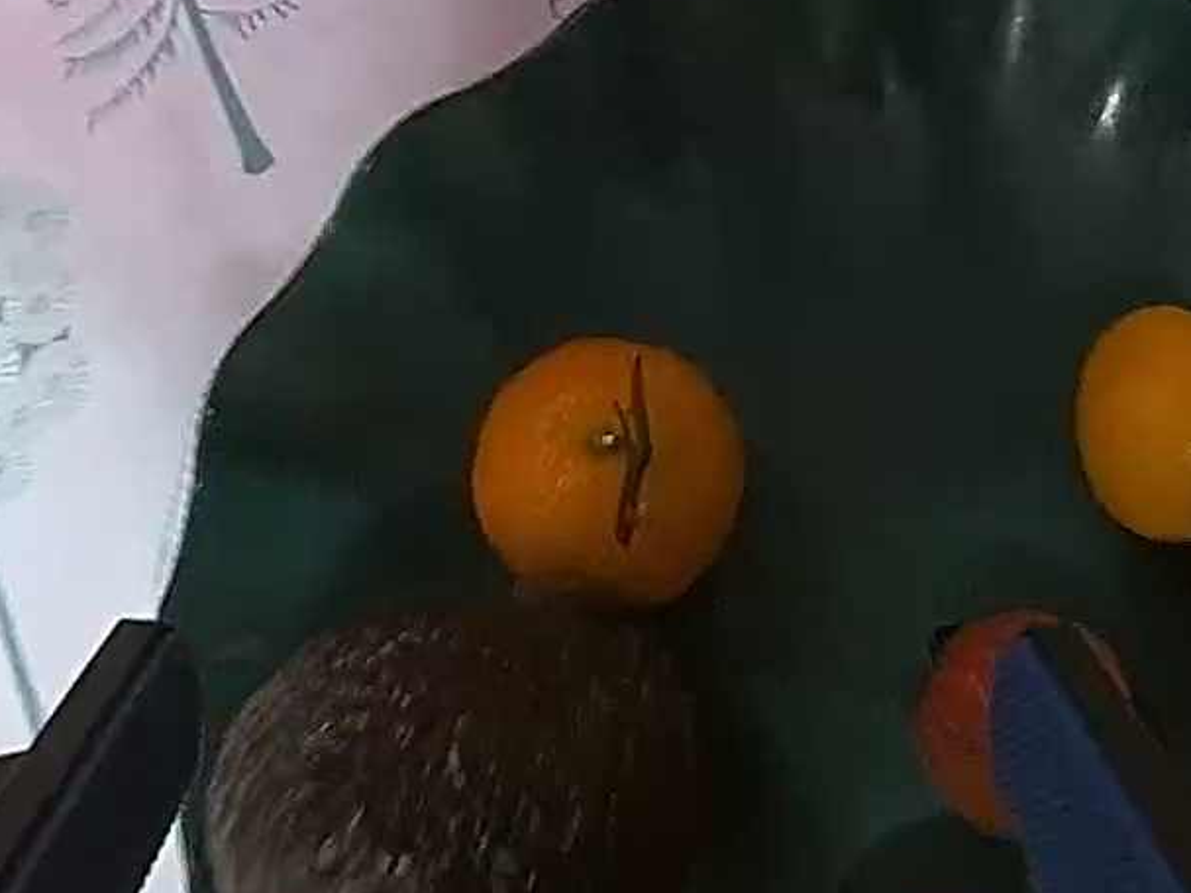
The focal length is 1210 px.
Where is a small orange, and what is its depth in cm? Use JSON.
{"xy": [603, 479], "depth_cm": 16.0}
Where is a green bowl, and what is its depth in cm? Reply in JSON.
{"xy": [876, 177], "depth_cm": 20.0}
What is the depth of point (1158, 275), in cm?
19.1
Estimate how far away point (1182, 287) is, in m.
0.19
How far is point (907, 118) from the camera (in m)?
0.20
